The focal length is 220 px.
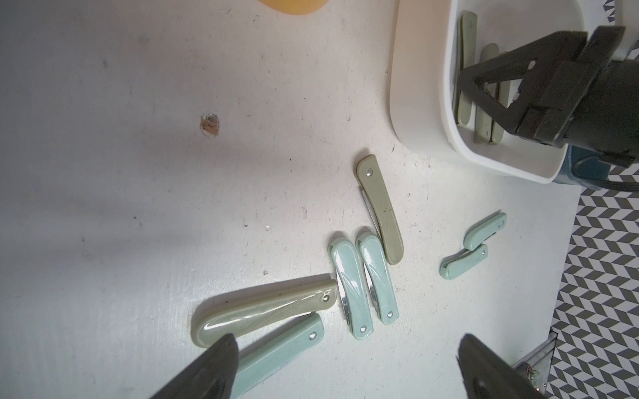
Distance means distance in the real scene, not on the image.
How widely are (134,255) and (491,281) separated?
43.6 cm

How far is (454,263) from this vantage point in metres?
0.282

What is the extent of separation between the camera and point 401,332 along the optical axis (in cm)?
25.8

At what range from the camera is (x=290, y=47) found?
150 mm

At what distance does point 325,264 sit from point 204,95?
139mm

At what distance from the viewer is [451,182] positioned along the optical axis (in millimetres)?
267

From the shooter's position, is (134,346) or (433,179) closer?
(134,346)

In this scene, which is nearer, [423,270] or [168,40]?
[168,40]

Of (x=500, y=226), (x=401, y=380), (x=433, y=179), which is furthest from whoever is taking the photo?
(x=500, y=226)

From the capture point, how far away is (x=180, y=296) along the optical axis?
138 mm

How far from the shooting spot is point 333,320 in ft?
0.671

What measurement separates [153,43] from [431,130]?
0.173 metres

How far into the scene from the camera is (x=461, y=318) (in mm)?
328

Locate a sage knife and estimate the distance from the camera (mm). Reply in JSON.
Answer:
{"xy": [262, 311], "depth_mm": 156}

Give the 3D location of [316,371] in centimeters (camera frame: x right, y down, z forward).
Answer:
(-2.1, 13.3, 20.2)

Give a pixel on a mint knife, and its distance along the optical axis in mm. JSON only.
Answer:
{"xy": [277, 348], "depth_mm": 169}

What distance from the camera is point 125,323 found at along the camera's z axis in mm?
126

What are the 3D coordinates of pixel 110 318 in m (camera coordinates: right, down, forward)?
(-0.126, 0.053, 0.122)

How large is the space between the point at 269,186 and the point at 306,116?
55 mm
